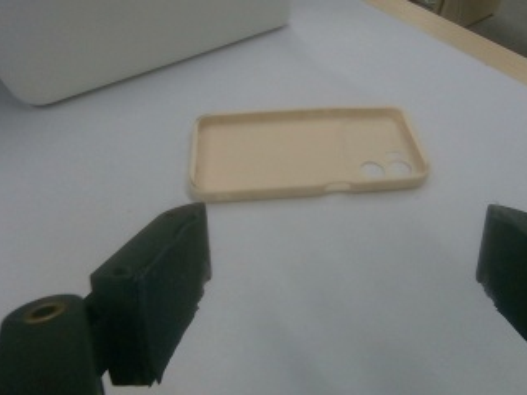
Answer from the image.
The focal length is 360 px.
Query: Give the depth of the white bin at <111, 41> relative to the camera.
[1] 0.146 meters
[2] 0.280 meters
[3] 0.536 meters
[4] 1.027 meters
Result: [2]
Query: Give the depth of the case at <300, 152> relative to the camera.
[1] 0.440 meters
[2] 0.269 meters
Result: [2]
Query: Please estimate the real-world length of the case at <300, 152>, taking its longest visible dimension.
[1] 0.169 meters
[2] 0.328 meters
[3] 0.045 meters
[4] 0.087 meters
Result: [1]
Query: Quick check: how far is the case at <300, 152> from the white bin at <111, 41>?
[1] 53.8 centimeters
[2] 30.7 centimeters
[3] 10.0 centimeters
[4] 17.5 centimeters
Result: [4]
